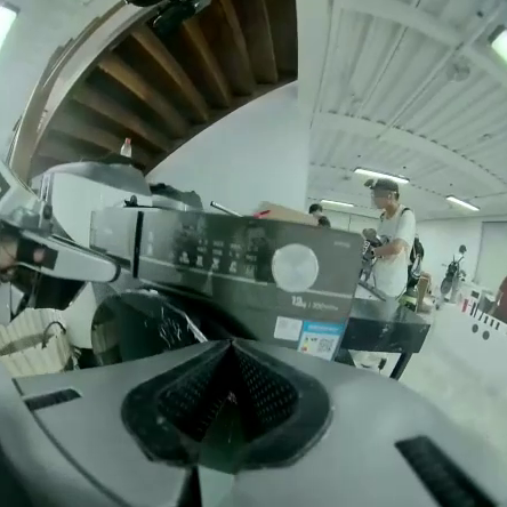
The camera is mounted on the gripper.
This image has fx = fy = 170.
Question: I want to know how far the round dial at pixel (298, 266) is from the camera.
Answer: Around 228 millimeters

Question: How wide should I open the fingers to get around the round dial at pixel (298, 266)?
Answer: Around 65 millimeters

